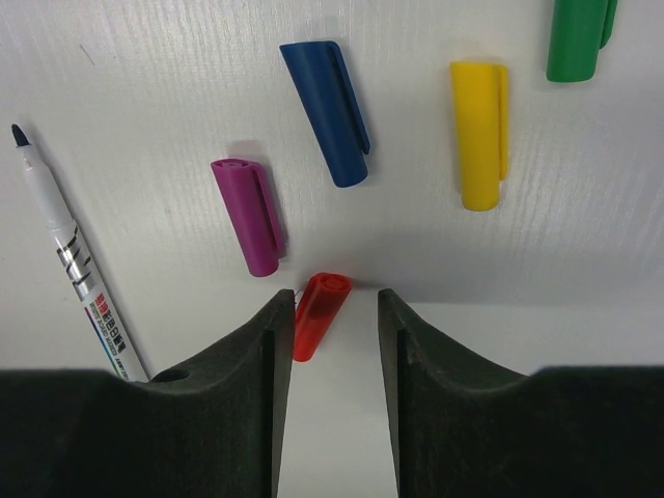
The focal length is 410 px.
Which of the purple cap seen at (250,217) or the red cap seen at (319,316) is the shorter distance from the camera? The purple cap.
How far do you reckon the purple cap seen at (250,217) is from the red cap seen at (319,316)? 0.05 m.
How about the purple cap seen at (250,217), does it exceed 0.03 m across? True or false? False.
